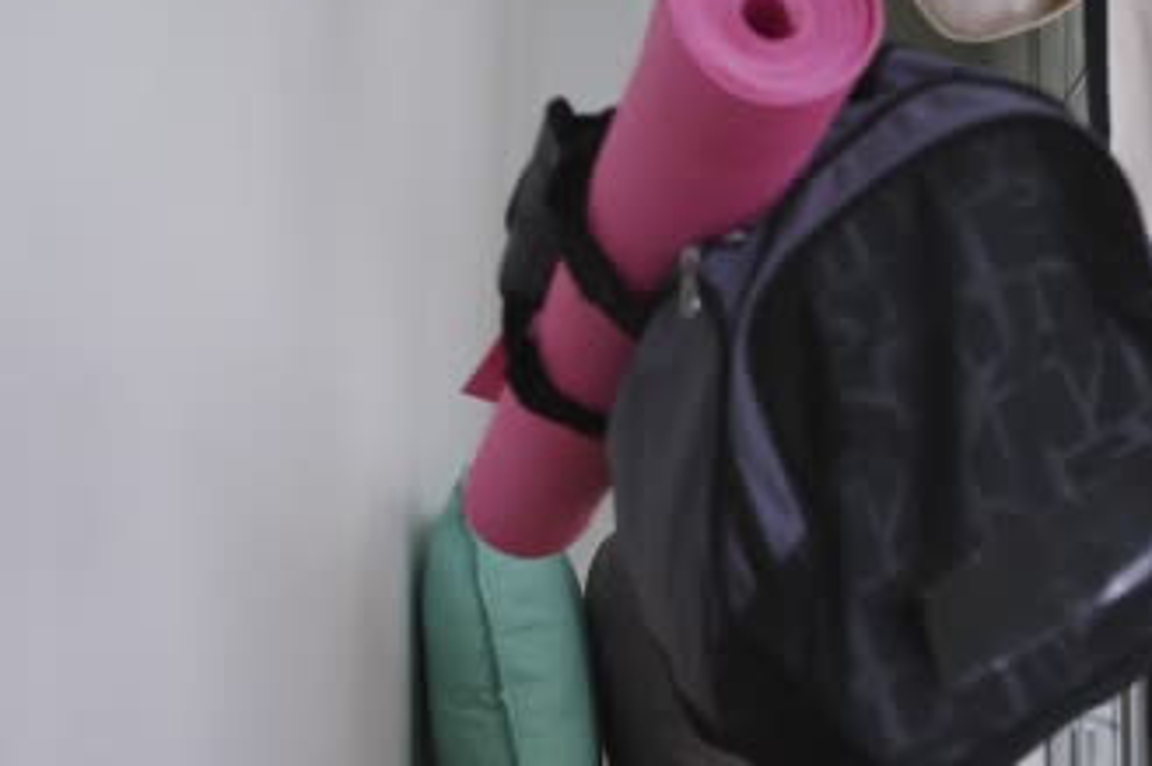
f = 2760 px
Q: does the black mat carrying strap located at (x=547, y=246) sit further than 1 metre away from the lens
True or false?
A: True.
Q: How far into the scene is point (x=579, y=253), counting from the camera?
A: 1.86 metres.
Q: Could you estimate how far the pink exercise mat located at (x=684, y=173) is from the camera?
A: 1.76 metres.
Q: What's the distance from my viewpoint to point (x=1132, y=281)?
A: 1.88 metres.
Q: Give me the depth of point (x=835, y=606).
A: 1.76 metres.
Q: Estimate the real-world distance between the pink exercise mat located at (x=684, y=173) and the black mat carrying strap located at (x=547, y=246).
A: 0.23 metres.
